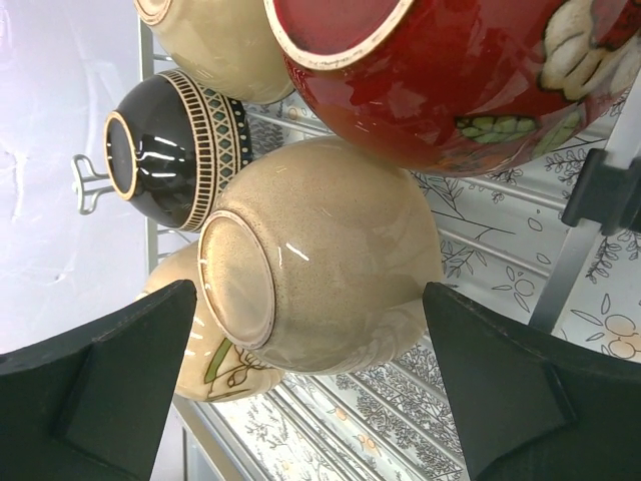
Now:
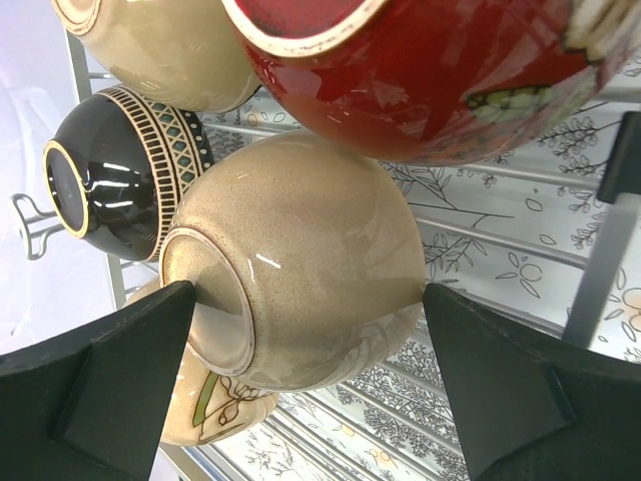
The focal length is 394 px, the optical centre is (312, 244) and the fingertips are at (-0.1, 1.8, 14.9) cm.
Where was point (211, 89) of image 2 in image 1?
[258, 82]
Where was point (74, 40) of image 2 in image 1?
[145, 26]
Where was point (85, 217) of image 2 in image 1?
[133, 182]
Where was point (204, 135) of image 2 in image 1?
[246, 123]
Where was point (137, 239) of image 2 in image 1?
[175, 208]
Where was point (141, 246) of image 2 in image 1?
[178, 214]
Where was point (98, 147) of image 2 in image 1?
[152, 122]
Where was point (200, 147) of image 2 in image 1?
[241, 133]
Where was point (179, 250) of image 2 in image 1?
[219, 229]
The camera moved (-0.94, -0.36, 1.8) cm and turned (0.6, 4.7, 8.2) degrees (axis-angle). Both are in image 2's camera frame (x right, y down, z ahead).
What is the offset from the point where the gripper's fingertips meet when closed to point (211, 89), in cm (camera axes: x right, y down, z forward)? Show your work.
Same point in image 1: (258, 82)
Lens distortion: small, but the parallax is too slight for a reliable depth
Depth by eye ≈ 16.6 cm
Right of the camera = (x - centre x) × depth / focal length = (211 - 312) × 16.6 / 394 = -4.3 cm
Down from the camera = (y - centre y) × depth / focal length = (89 - 244) × 16.6 / 394 = -6.5 cm
From the fingertips = (right, down, depth) - fingertips = (-4.3, -6.5, 16.6) - (-0.1, 1.8, 14.9) = (-4.2, -8.3, 1.7) cm
If I closed now, would that point be between the fingertips? no
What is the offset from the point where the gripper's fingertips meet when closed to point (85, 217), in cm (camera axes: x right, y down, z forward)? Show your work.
Same point in image 1: (133, 182)
Lens distortion: small
Without the rotation = (133, 182) rotated by (-0.6, -4.7, -8.2) degrees = (86, 213)
Disparity in y = 213 - 217 = -4 px, too small to triangulate
Depth by eye ≈ 20.0 cm
Right of the camera = (x - centre x) × depth / focal length = (85 - 312) × 20.0 / 394 = -11.5 cm
Down from the camera = (y - centre y) × depth / focal length = (217 - 244) × 20.0 / 394 = -1.4 cm
From the fingertips = (right, down, depth) - fingertips = (-11.5, -1.4, 20.0) - (-0.1, 1.8, 14.9) = (-11.4, -3.2, 5.1) cm
If I closed now, would that point be between the fingertips? no
